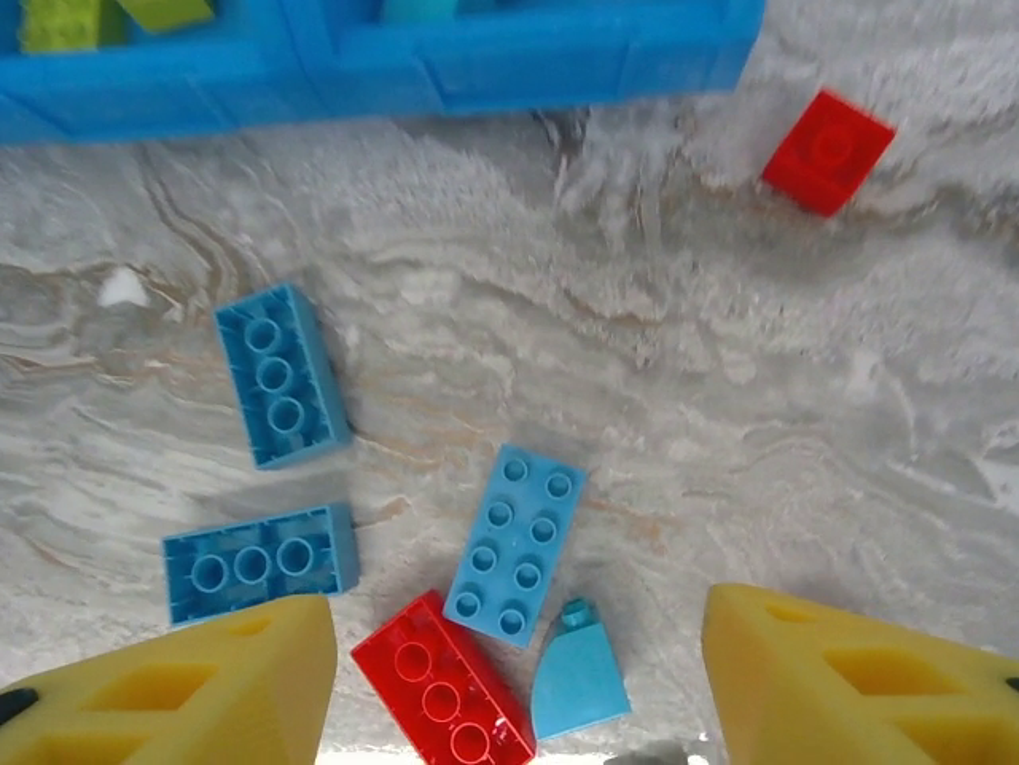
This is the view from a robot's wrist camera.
Tell me the distance from the viewpoint to the small blue wedge. In metres, please.
0.196
Looking at this photo, what's the depth of the red brick at (443, 702)? In metres, please.
0.209
open gripper how much for the small red square? In metres, please.
0.031
longest dimension the long light-blue brick at (515, 542)
In metres, please.
0.063
Tell me the distance between the long light-blue brick at (515, 542) and the small blue wedge at (575, 670). In metres, please.
0.045
will need to grip the small blue wedge, how wide is it
In metres, please.
0.026
What does the long light-blue brick at (515, 542) measure across? In metres, please.
0.032
What's the straight distance from the small red square at (825, 150) over to the separate blue brick at (282, 376)? In metres, please.
0.218
